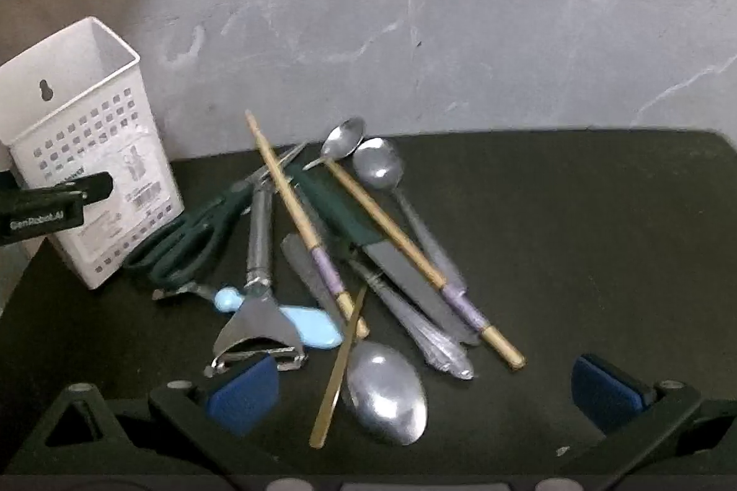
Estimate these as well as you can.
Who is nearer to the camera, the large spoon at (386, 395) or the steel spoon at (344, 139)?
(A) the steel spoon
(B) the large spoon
B
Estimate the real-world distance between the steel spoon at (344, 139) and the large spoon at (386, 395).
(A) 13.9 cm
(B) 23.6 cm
B
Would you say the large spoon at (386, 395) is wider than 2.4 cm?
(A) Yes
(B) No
A
